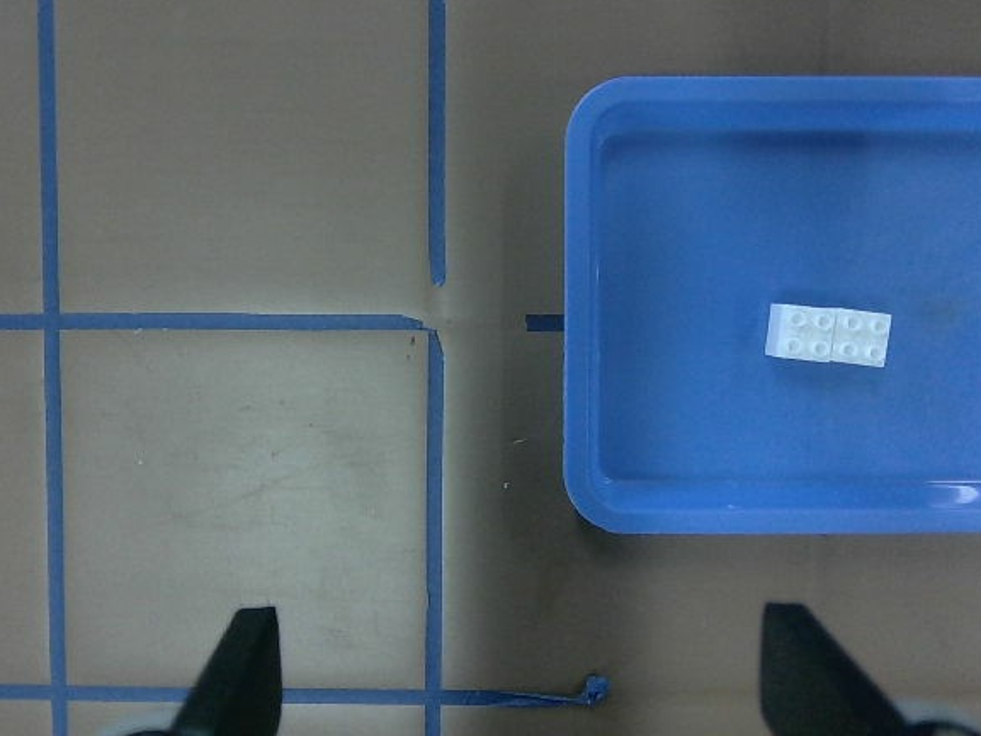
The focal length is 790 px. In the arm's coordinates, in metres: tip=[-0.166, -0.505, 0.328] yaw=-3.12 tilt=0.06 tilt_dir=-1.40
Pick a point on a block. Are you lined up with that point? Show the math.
Block: pixel (861, 332)
Going straight down, the gripper lands at: (489, 397)
Offset right in the picture: about 0.222 m
Offset up in the picture: about 0.039 m
Picture right, in the arm's axes = (cos(yaw), sin(yaw)) = (cos(-3.12), sin(-3.12)) = (-1.000, -0.022)
Picture up, in the arm's axes = (-sin(yaw), cos(yaw)) = (0.022, -1.000)
Move = offset right * picture right + offset up * picture up = 0.222 * (-1.000, -0.022) + 0.039 * (0.022, -1.000) = (-0.221, -0.044) m
Target = tip + move = (-0.166, -0.505) + (-0.221, -0.044) = (-0.387, -0.549) m
Distance to move = sqrt((-0.221)^2 + (-0.044)^2) = 0.225 m
Lined up (within 0.02 m)? 0.225 >= 0.02, so no
